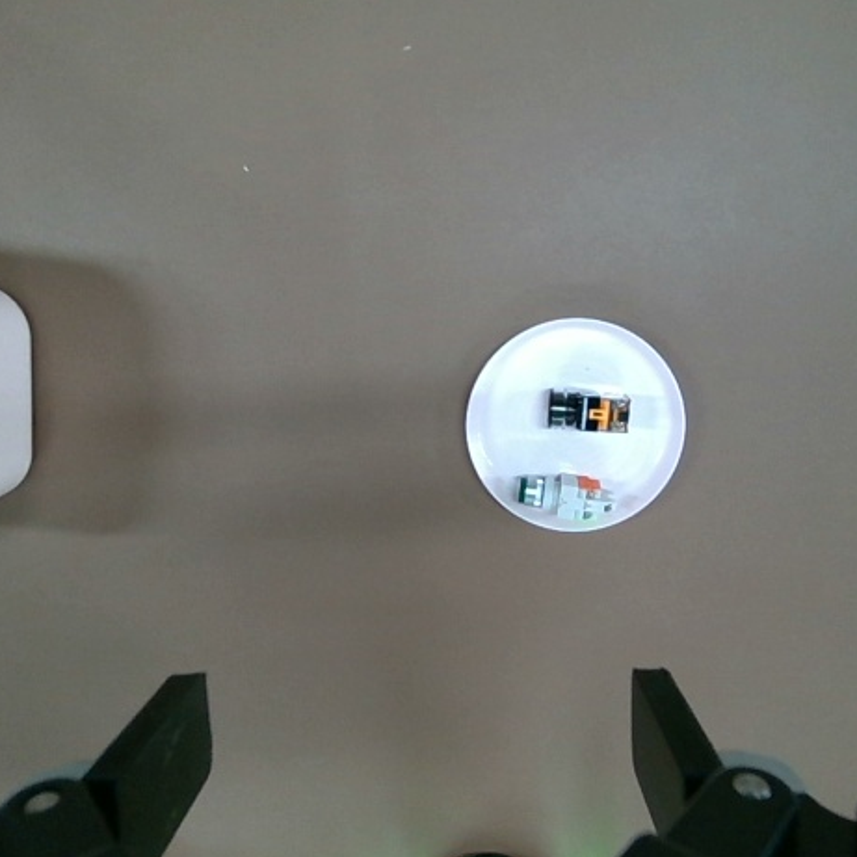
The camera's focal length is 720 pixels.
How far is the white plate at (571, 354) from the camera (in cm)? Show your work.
True size ≈ 18.5 cm
Edge pixels: (467, 424), (685, 424)
Size in the image = 685 - 467 = 218 px
Distance = focal length * true size / size in the image = 720 * 18.5 / 218 = 61.1 cm
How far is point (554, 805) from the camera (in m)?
0.700
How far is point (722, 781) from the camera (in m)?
0.106
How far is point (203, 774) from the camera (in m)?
0.146
